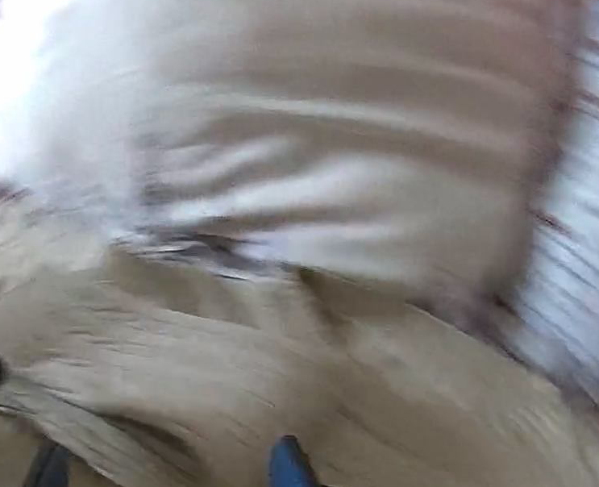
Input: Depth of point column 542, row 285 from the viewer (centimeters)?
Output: 29.5
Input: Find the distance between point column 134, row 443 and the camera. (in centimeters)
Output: 22.4
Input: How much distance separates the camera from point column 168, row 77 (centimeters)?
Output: 29.5
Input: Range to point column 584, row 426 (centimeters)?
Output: 26.0
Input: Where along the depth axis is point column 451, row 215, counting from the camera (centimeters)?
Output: 29.0
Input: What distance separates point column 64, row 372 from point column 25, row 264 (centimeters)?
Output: 13.9
